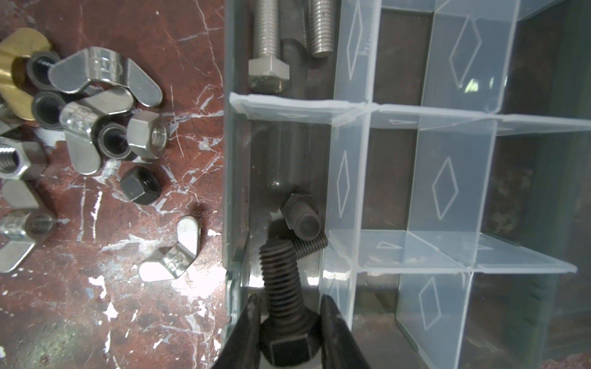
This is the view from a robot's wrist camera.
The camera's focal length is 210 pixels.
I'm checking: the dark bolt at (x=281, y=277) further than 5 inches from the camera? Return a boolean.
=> False
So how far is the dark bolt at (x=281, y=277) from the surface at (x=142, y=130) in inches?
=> 4.3 inches.
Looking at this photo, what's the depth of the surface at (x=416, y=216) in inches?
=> 6.1 inches.
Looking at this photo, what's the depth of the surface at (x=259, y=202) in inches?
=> 6.0 inches.
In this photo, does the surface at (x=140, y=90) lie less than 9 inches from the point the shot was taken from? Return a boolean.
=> True
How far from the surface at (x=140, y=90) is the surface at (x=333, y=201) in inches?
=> 5.5 inches.
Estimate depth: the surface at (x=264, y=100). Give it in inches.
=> 3.6 inches.
